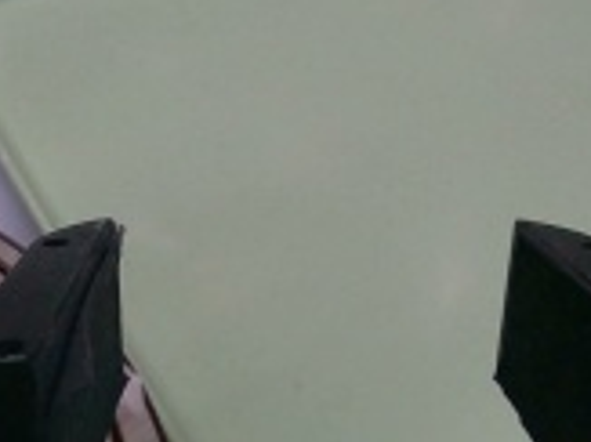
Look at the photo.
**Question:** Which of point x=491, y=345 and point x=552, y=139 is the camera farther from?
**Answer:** Point x=552, y=139.

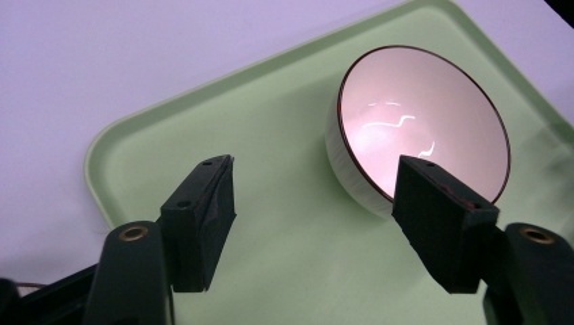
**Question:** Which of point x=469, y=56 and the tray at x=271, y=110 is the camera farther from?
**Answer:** Point x=469, y=56.

